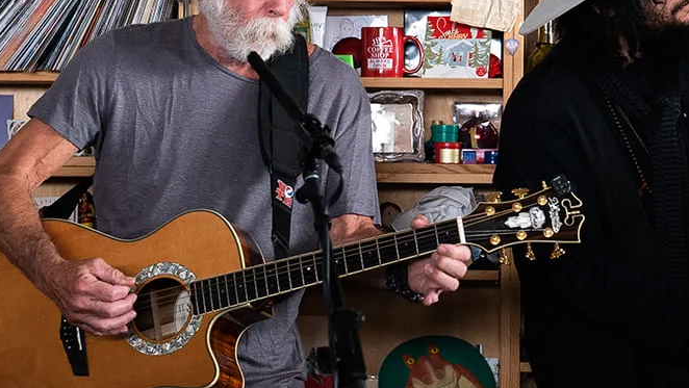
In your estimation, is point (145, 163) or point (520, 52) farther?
point (520, 52)

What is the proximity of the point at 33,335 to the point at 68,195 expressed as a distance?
458 mm

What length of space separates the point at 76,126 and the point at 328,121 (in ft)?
1.64

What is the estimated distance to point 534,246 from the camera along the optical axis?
2.07 meters

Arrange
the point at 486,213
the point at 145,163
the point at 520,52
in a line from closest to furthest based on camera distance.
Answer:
the point at 486,213 < the point at 145,163 < the point at 520,52

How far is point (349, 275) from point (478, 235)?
26 centimetres

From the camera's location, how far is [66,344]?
2.39m

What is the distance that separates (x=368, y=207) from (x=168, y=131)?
0.43 metres

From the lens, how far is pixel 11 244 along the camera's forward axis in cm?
246

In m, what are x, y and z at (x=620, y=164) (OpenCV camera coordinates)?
(0.51, -0.05, 2.21)

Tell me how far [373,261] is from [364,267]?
0.06 feet

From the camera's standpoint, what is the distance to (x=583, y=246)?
7.20 ft

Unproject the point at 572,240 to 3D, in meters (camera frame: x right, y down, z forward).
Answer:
(0.39, 0.08, 2.02)

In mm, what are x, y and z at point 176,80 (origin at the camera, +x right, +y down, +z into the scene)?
(-335, -227, 2446)

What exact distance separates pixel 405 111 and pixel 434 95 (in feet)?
0.63

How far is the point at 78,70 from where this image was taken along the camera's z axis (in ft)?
8.12

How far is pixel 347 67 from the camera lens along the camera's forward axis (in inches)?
101

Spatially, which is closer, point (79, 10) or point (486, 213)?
point (486, 213)

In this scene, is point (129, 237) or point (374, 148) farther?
point (374, 148)

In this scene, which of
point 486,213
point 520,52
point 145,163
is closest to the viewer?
point 486,213

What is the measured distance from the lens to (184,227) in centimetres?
231

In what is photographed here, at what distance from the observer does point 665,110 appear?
223 cm

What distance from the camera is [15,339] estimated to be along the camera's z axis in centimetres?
247
